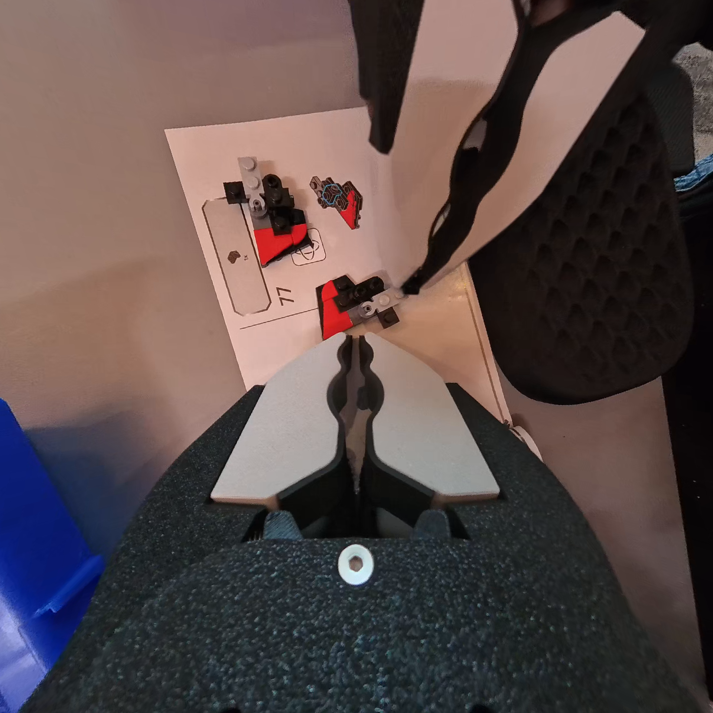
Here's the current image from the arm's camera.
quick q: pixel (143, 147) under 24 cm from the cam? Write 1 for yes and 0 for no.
1

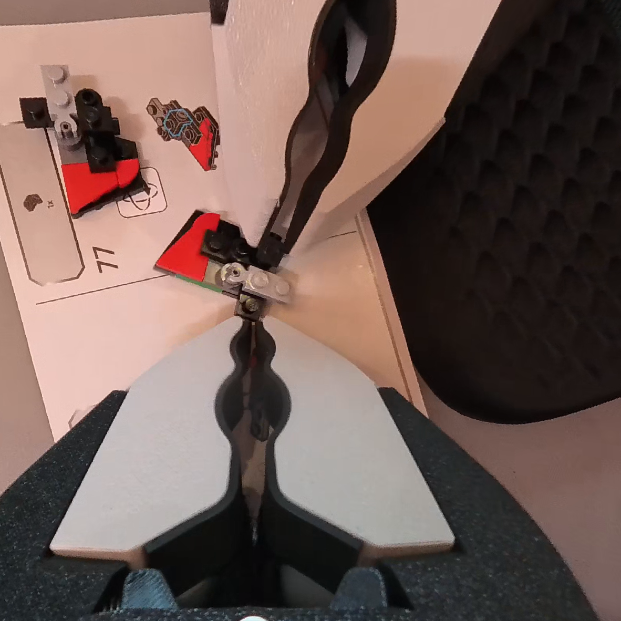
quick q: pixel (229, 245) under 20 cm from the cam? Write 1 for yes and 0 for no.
1

